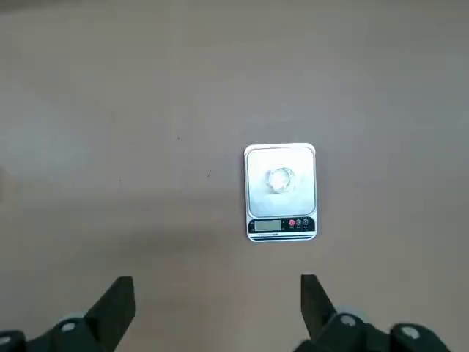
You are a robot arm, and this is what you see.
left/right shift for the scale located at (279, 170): 0.096 meters right
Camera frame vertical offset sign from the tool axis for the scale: up
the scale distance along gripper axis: 0.421 meters
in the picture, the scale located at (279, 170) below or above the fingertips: above
